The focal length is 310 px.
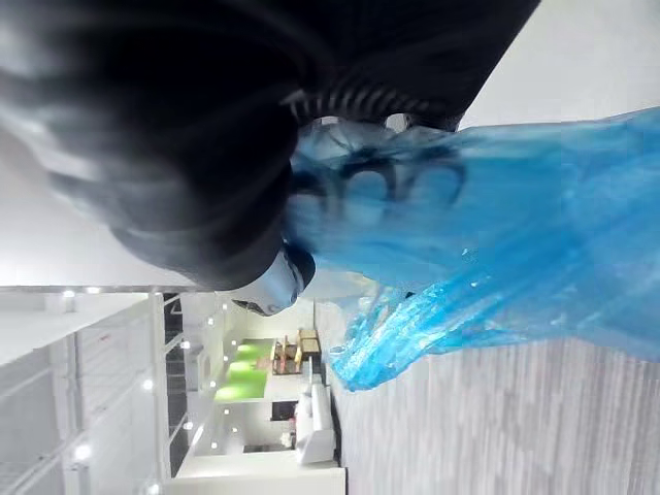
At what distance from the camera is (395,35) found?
0.053m

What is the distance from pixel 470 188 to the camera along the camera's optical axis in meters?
0.083

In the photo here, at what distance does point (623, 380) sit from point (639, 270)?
0.888 m

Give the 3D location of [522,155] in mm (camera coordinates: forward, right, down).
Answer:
(116, 74, -37)

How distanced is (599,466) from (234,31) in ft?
3.820

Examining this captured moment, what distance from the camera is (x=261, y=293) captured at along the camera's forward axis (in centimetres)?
7.8

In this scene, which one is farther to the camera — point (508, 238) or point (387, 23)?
point (508, 238)

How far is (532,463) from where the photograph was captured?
38.99 inches

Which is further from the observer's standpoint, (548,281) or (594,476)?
(594,476)

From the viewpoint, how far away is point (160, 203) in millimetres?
47

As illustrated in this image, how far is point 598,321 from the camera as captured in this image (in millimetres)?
135

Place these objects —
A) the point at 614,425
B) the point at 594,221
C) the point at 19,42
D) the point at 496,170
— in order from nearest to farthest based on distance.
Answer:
the point at 19,42
the point at 496,170
the point at 594,221
the point at 614,425

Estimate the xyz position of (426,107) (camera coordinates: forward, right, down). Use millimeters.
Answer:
(73, 24, -34)

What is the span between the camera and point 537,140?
0.389 feet

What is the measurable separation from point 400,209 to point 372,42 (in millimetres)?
40

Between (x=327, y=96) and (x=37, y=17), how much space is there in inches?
1.66

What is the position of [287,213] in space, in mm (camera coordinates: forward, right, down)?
(83, -9, -11)

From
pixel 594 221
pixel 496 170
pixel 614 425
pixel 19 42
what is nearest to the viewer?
pixel 19 42

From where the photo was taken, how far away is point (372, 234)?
8.6 centimetres

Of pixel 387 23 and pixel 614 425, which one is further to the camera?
pixel 614 425

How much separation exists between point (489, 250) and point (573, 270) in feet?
0.202

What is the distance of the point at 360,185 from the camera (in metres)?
0.081
